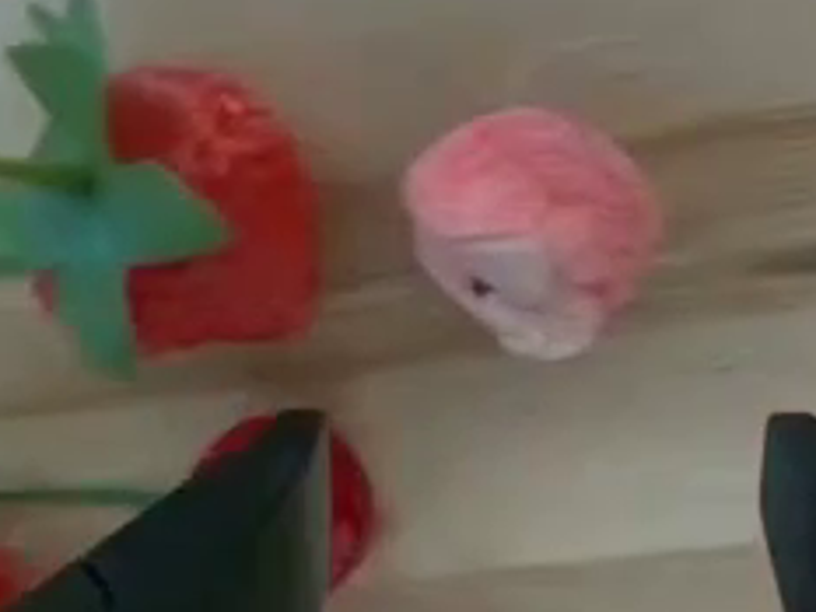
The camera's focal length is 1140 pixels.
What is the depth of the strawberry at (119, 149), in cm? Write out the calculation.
Actual span ~ 2.7 cm
Endpoints: (31, 277), (177, 67)
Span in pixels = sqrt((177 - 31)**2 + (277 - 67)**2) = 256 px
Depth = focal length * actual span / span in pixels = 1140 * 2.7 / 256 = 12.0 cm
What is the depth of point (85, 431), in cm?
15.2
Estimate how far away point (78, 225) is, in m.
0.112
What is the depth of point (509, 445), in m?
0.151
